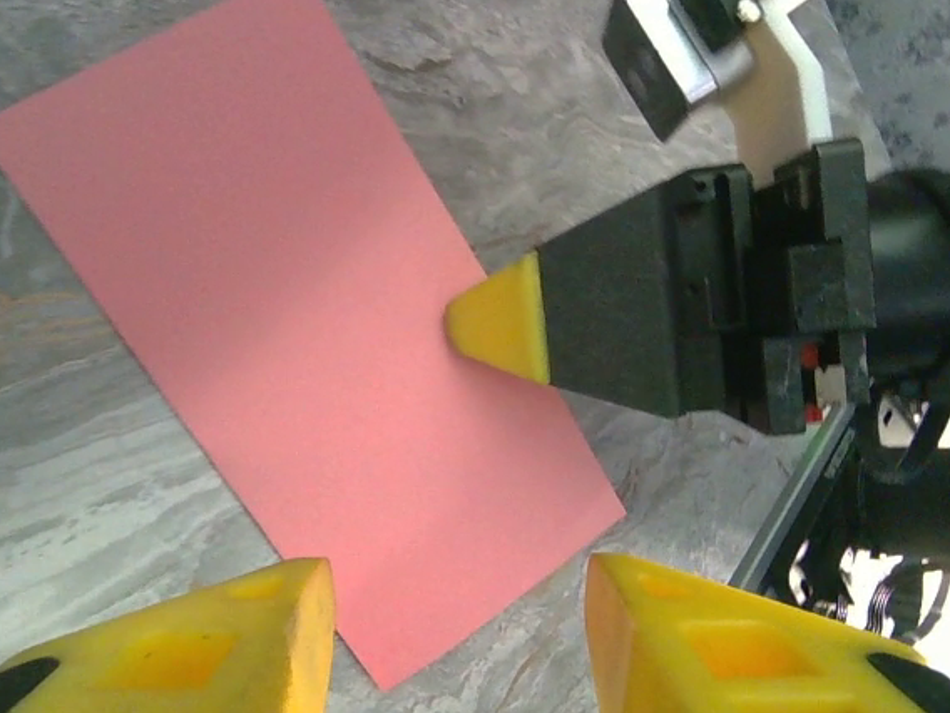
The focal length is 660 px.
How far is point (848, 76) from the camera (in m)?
0.467
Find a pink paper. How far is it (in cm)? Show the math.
Pixel: (229, 186)
Edges: (137, 47), (526, 592)
Span in pixels = sqrt((526 - 137)^2 + (592 - 47)^2) = 670 px
True span ≈ 21.4 cm
Depth = focal length * true span / span in pixels = 660 * 21.4 / 670 = 21.1 cm
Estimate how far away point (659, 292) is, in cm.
16.2
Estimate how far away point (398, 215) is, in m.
0.218
